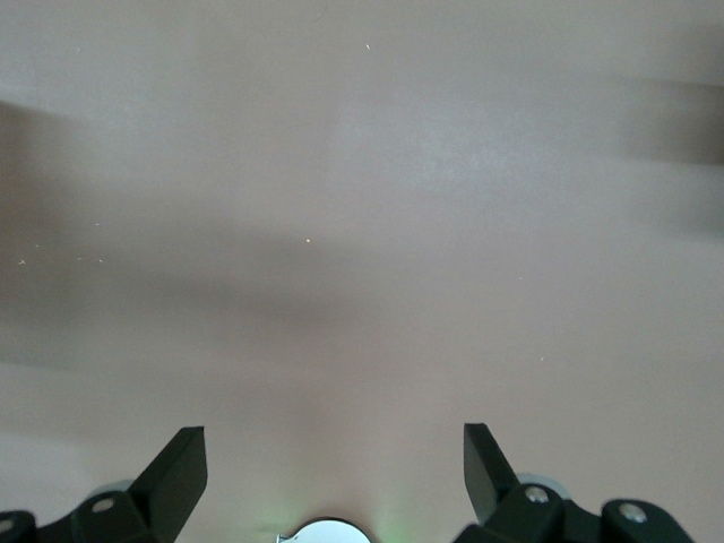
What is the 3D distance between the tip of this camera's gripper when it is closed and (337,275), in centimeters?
48.2

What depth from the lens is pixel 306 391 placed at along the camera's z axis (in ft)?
2.23

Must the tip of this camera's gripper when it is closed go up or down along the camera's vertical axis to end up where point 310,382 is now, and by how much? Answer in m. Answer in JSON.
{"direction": "down", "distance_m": 0.110}

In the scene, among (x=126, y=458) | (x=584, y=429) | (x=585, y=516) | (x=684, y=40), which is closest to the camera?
(x=585, y=516)

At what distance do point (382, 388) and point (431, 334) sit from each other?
11.4 cm

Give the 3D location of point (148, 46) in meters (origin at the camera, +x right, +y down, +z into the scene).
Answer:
(-0.295, -0.309, 0.591)

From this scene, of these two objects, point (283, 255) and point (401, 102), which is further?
point (283, 255)

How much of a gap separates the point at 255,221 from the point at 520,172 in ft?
1.25

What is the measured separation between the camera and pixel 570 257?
623mm

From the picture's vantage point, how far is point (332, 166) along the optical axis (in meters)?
0.61

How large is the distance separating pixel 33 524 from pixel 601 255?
2.197ft

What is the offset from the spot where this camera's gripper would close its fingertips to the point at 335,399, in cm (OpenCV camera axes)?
(-3.5, 13.7, 51.7)

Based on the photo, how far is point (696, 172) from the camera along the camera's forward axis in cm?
59.3

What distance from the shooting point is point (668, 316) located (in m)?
0.63

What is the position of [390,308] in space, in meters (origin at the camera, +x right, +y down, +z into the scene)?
(0.038, 0.052, 0.648)

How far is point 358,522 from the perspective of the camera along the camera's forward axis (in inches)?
28.44

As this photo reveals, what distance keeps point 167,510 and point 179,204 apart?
57.9cm

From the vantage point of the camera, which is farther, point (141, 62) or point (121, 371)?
point (121, 371)

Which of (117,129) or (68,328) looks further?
(68,328)

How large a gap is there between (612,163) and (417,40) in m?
0.31

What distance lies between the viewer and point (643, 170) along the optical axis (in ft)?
1.95

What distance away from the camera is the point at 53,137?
62.0cm

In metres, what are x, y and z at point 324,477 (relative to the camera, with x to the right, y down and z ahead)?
(-0.066, 0.333, 0.709)

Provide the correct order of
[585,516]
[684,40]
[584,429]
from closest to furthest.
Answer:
[585,516] < [684,40] < [584,429]

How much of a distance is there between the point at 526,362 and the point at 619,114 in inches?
14.51

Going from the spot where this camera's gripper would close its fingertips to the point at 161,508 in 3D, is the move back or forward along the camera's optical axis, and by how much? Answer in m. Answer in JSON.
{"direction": "back", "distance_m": 0.047}

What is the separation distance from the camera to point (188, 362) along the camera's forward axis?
67.9 centimetres
